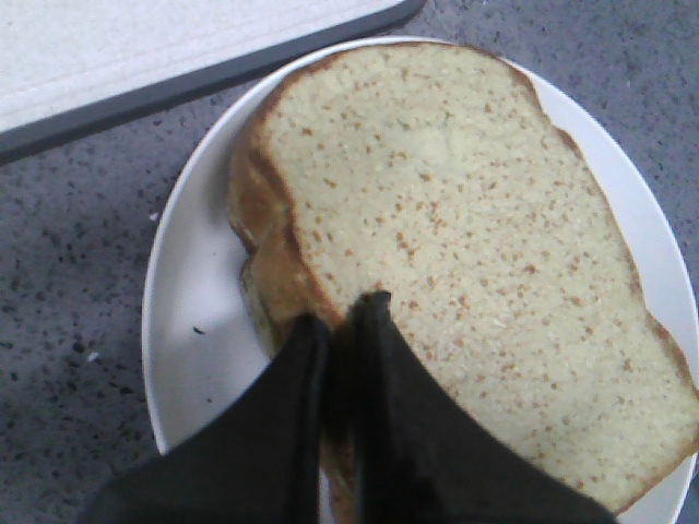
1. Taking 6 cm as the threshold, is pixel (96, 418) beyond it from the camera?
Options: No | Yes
Yes
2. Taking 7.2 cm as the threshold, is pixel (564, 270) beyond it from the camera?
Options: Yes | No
Yes
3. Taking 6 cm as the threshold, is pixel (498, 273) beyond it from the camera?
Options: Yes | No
Yes
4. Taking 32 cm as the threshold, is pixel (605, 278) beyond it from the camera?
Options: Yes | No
No
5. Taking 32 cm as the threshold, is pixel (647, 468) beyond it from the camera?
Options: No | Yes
No
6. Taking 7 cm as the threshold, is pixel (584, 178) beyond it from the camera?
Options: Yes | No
Yes
